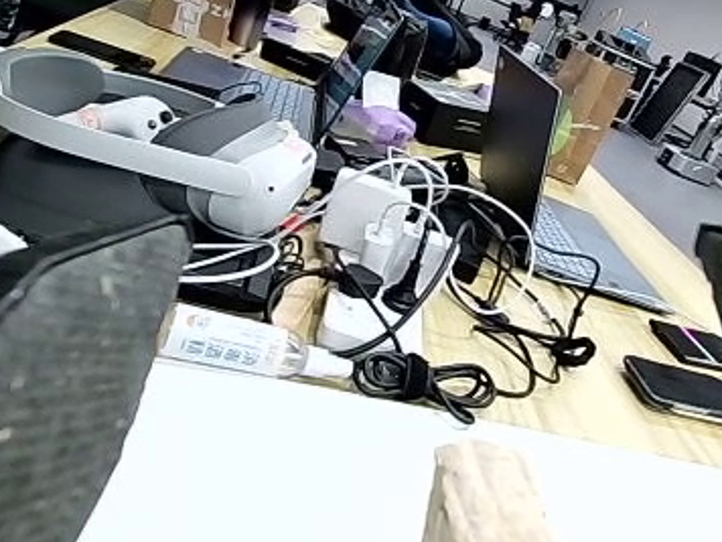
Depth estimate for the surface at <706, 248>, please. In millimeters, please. approximately 85 mm
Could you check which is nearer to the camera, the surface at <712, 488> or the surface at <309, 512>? the surface at <309, 512>
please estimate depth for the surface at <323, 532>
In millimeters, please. approximately 377 mm
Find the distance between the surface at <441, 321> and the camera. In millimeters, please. approximately 634 mm
